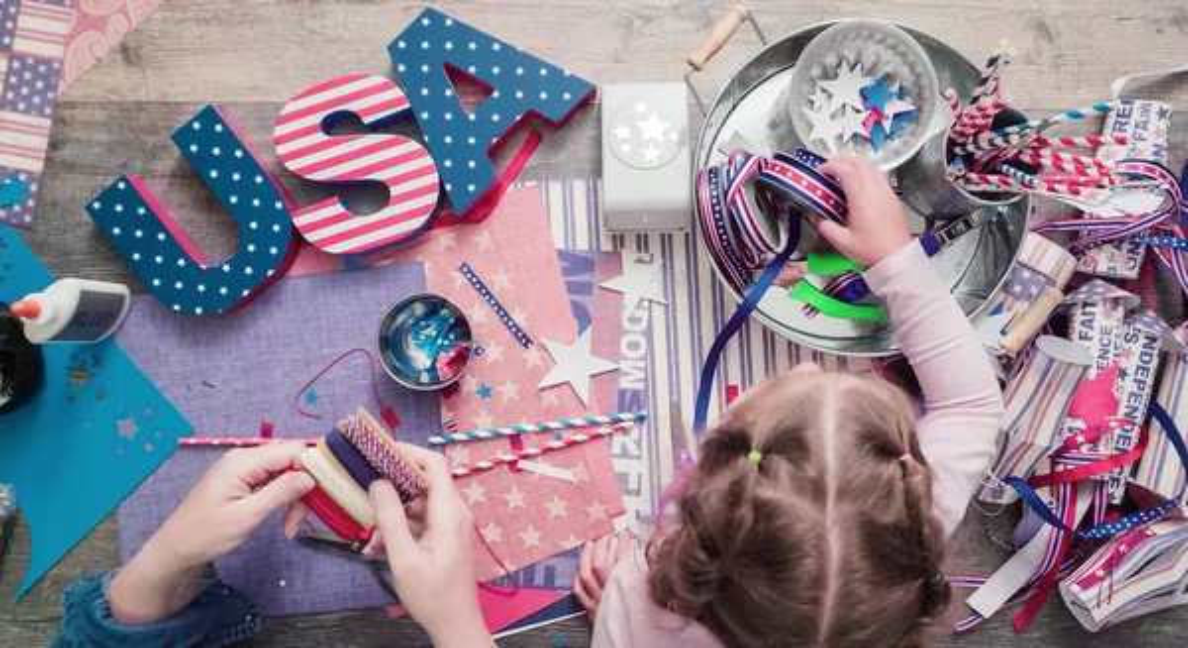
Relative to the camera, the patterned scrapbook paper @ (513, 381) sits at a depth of 1.163 m.
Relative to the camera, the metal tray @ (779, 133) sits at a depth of 1.118 m.
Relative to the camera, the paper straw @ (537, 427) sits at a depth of 1.153 m.
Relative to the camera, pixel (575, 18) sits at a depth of 1.180 m.
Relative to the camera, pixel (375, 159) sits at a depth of 1.149 m.
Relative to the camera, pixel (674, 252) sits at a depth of 1.166 m.
